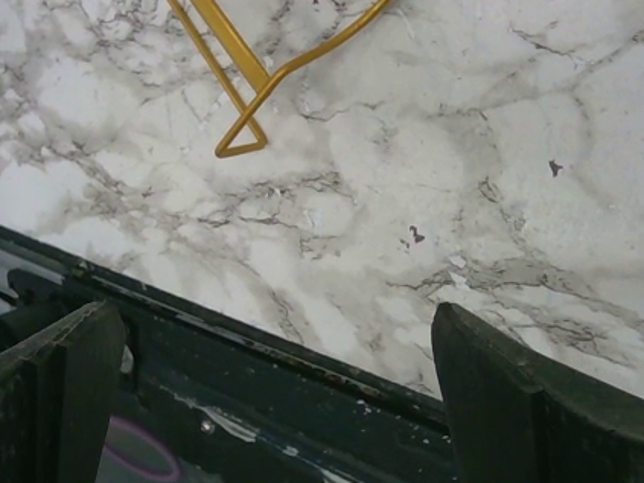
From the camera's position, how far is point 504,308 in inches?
11.90

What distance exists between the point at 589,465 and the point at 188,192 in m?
0.38

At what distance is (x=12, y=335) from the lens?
0.49 metres

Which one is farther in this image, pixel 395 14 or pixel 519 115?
pixel 395 14

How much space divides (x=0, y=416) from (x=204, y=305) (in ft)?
1.15

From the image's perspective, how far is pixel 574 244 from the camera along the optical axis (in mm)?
275

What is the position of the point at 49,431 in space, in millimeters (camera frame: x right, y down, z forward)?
(-49, 34, 105)

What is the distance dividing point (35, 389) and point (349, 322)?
27.1 cm

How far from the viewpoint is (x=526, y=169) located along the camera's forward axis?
10.96 inches

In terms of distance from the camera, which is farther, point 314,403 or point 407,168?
point 314,403

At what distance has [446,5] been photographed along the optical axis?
280 mm

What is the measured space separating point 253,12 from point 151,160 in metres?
0.14

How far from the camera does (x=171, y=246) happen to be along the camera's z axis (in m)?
0.44

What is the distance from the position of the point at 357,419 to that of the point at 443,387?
0.825ft

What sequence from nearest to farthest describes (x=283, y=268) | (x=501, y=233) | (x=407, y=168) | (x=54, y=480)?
(x=54, y=480)
(x=501, y=233)
(x=407, y=168)
(x=283, y=268)

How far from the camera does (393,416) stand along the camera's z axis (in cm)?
36.1

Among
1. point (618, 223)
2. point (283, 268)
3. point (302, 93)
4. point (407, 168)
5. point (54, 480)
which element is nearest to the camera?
point (54, 480)

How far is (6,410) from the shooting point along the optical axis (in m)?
0.09

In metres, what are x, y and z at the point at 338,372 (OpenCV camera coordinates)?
(0.010, 0.083, 0.379)

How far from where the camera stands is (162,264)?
45.4cm

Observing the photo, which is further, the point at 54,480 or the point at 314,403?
the point at 314,403

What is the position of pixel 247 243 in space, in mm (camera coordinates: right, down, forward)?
(-50, 1, 395)

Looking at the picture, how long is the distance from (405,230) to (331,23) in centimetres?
11.7
